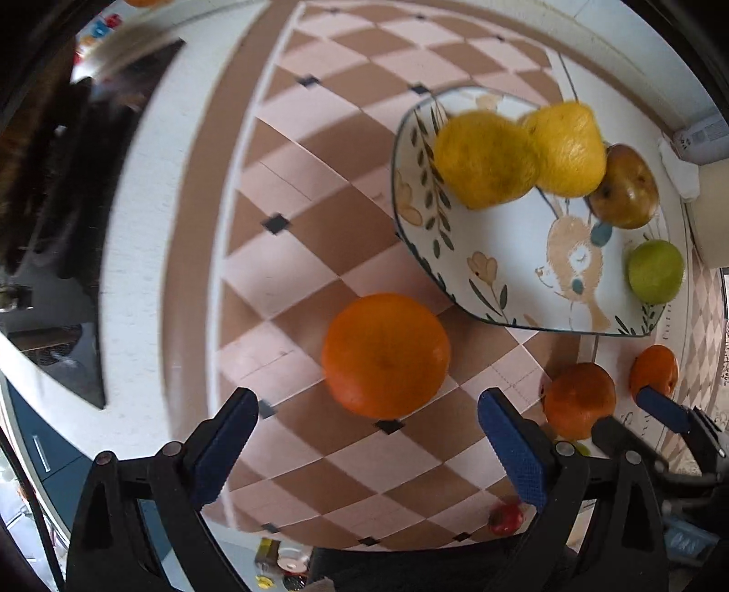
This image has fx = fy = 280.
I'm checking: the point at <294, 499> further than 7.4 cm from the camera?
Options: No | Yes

Yes

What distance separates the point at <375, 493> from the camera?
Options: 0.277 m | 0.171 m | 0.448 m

0.171 m

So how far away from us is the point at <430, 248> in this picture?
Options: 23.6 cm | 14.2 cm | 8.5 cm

14.2 cm

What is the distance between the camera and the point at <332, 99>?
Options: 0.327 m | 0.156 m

0.156 m

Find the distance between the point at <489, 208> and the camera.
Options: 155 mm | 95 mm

155 mm

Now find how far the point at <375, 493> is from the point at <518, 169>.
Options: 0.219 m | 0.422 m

0.219 m

